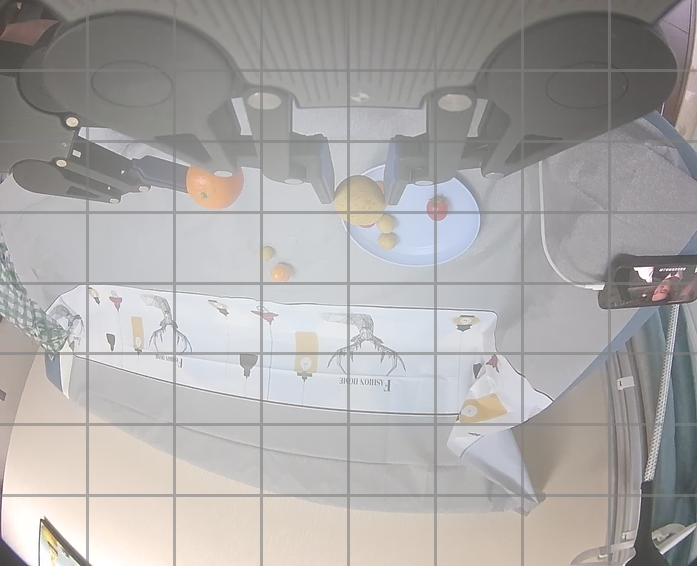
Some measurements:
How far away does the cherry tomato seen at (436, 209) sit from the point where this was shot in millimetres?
413 mm
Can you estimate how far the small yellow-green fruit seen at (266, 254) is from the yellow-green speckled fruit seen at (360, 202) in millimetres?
462 mm
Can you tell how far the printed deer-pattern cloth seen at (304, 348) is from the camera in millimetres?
801 mm
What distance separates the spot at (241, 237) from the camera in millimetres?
565 mm
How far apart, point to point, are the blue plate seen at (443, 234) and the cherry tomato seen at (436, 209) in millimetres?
66 mm
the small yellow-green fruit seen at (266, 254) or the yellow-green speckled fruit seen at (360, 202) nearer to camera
the yellow-green speckled fruit
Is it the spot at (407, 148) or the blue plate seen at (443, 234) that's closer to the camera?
the spot at (407, 148)
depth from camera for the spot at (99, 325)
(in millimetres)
907 mm
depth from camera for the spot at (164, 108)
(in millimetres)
55 mm
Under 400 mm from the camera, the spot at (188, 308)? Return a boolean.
false
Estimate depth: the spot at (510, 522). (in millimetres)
619 mm
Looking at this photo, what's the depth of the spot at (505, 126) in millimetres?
67 mm
